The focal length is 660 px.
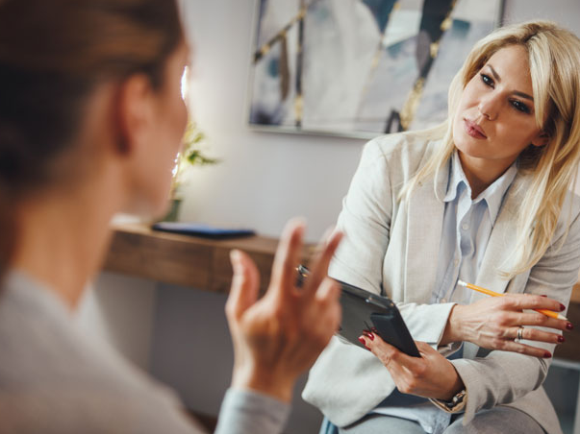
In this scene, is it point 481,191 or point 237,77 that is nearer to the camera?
point 481,191

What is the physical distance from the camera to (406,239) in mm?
1417

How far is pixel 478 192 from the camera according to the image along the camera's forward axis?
1494mm

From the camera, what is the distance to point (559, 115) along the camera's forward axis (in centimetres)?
143

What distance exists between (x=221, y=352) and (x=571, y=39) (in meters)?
1.95

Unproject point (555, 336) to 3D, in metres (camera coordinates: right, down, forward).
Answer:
(0.52, 0.23, 1.30)

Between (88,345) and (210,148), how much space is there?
222 cm

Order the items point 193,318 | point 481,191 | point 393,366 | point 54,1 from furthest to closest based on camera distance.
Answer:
point 193,318 > point 481,191 > point 393,366 > point 54,1

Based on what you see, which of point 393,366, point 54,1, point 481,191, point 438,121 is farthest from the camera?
point 438,121

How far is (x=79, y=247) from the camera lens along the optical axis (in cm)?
61

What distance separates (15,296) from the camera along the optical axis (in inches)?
20.6

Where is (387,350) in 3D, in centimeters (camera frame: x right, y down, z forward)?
(18, 25, 125)

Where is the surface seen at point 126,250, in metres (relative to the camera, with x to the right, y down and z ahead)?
(-0.62, 0.13, 2.48)

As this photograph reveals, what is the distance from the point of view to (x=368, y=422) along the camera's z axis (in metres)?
1.37

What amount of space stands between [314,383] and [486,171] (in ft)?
2.00

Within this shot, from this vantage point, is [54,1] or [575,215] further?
[575,215]

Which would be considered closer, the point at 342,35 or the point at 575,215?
the point at 575,215

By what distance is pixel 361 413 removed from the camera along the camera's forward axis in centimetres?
137

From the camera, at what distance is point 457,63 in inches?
90.6

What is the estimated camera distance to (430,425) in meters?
1.34

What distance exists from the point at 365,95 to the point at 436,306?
50.3 inches

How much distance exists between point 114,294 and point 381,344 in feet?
5.87

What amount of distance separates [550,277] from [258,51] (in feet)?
5.12
